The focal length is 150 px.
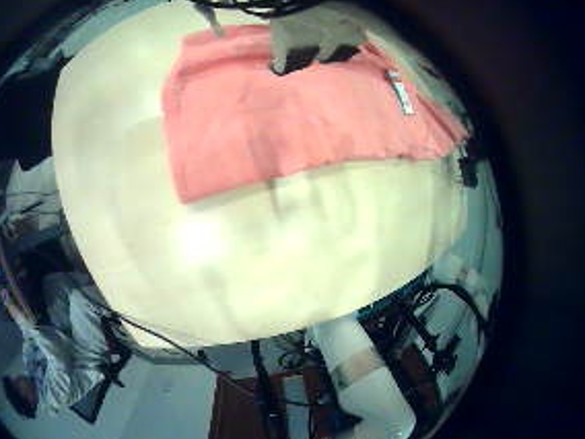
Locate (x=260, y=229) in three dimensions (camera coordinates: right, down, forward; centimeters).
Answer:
(-3.7, 1.2, 18.4)

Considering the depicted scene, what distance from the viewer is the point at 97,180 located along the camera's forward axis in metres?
0.095

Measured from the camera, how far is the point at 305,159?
0.165 metres

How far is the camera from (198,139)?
127 millimetres

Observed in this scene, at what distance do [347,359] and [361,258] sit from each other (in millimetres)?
160

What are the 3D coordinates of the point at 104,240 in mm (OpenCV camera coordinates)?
(-259, 15, 106)

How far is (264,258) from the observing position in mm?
192

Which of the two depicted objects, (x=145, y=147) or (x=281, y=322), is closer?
(x=145, y=147)

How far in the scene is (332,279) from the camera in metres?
0.236

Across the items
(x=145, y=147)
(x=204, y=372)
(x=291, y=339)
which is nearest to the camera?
(x=145, y=147)

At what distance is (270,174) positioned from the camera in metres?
0.154

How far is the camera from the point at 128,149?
0.111 meters

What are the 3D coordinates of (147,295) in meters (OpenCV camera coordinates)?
(-0.212, 0.114, 0.142)

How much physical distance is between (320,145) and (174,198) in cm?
17.5

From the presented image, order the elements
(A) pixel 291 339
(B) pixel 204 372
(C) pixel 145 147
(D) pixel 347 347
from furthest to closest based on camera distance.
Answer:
(B) pixel 204 372
(A) pixel 291 339
(D) pixel 347 347
(C) pixel 145 147

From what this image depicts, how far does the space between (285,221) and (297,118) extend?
0.383 ft

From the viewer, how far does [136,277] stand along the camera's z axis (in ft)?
0.436

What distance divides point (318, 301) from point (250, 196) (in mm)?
193

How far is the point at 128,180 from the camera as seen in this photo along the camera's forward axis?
116mm

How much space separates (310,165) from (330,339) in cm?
27.8

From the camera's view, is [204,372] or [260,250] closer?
[260,250]

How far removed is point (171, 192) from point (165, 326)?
23.5 centimetres

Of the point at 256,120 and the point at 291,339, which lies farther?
the point at 291,339
